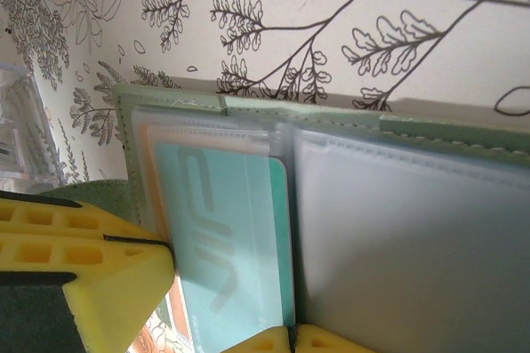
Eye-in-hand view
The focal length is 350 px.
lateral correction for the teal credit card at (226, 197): 0.017 m to the left.
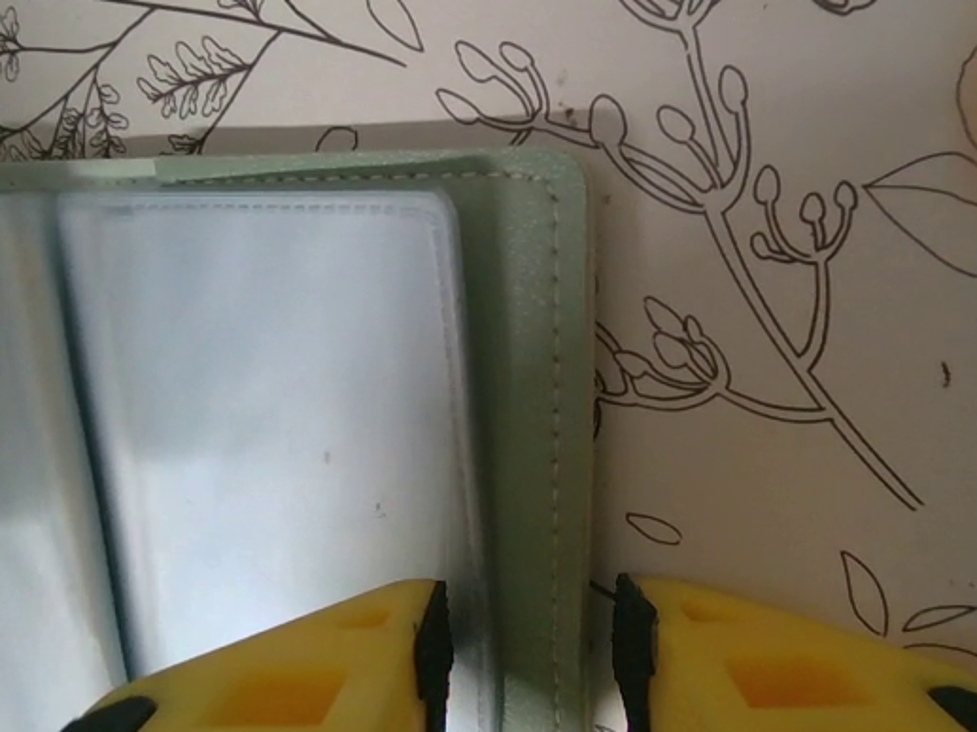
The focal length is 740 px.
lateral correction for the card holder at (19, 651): 0.085 m to the left.
